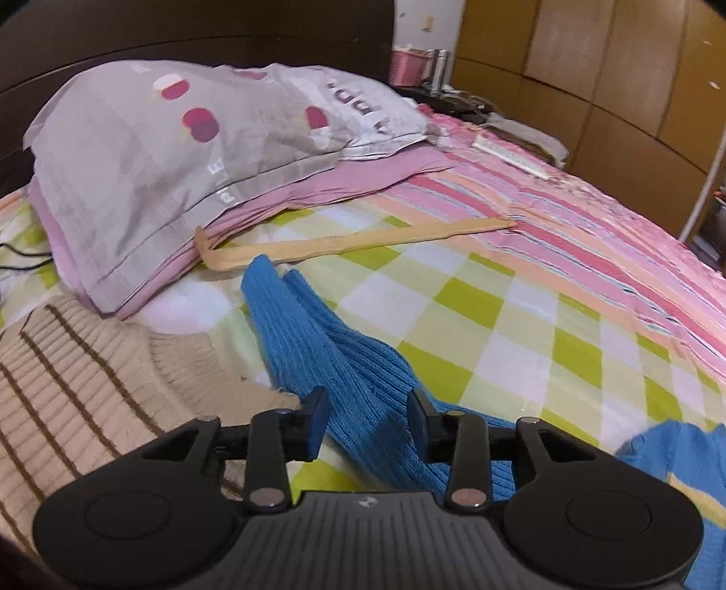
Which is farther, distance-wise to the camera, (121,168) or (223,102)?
(223,102)

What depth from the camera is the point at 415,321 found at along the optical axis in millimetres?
256

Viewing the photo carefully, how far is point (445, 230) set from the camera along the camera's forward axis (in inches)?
16.23

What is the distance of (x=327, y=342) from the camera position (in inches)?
7.00

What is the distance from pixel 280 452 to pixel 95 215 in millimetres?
245

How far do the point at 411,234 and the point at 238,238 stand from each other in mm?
189

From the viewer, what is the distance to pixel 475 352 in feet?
0.782

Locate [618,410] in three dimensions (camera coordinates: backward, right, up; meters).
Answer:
(-0.210, 0.207, -0.090)

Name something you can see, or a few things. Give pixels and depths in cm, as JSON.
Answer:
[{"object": "tan strap", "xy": [346, 242], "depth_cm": 33.4}, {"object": "beige striped sweater", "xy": [74, 378], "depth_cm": 14.0}]

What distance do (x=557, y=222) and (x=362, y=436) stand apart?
0.529 m

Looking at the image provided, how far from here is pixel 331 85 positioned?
1.564 feet

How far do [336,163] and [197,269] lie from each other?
0.816 ft

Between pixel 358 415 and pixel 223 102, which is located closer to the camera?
pixel 358 415

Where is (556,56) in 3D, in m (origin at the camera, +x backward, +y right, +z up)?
(-1.320, 1.042, 1.328)

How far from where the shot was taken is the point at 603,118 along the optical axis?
1350 millimetres

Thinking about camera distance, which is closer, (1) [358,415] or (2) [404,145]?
(1) [358,415]

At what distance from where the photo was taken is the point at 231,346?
0.209 metres

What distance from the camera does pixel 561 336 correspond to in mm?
273
